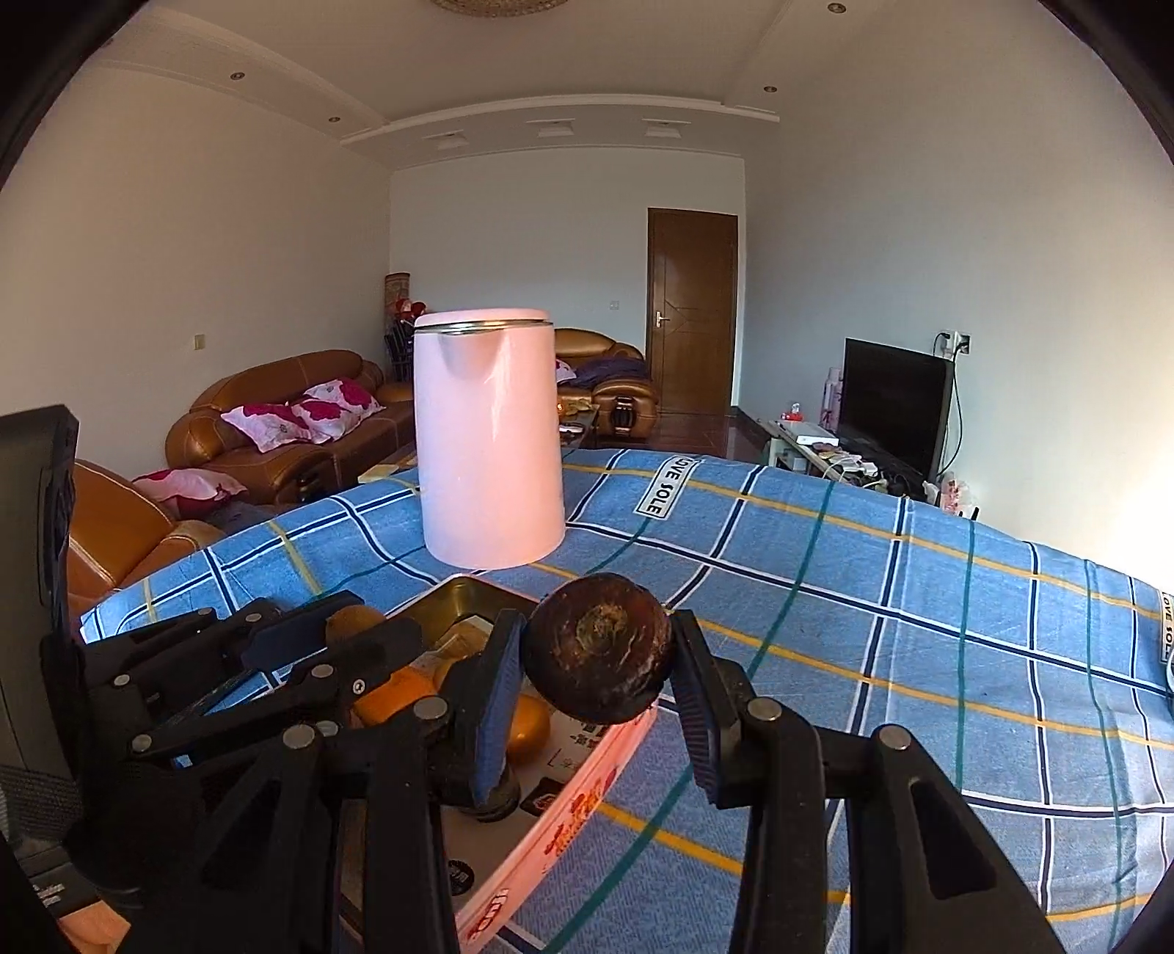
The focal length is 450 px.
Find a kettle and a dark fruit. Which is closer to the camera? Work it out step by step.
Kettle: pixel (489, 441), depth ≈ 34.6 cm
Dark fruit: pixel (599, 648), depth ≈ 10.3 cm
Comparison: 10.3 < 34.6
Closer: dark fruit
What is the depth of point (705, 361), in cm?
418.7
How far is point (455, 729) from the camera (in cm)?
7.2
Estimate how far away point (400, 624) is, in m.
0.14
